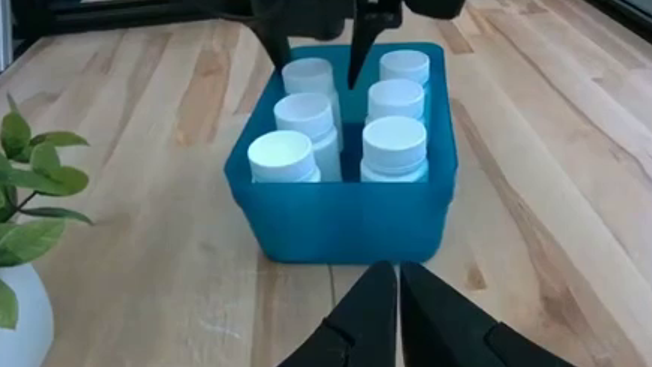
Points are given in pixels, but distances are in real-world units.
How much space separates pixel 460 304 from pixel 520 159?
1.025 ft

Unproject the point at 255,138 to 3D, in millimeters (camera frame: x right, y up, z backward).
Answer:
(-42, 27, -302)

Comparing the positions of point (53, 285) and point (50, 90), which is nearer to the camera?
point (53, 285)

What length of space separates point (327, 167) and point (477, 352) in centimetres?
25.5

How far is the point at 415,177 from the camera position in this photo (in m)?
0.263

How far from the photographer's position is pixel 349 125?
0.423 meters

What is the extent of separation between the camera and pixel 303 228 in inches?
10.69

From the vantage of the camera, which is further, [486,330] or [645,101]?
[645,101]

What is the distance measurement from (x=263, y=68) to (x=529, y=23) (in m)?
0.323

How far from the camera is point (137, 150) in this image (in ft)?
1.405

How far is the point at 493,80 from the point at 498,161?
140 millimetres

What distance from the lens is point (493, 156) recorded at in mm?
367

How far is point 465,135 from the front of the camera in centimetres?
39.7

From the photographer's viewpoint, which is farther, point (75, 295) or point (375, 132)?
point (75, 295)

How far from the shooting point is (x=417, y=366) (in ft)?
0.270

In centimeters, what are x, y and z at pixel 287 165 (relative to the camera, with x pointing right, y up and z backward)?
(-2.0, 0.9, -26.1)

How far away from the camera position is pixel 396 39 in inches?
22.60

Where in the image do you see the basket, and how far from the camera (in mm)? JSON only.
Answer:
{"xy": [339, 222], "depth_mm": 266}
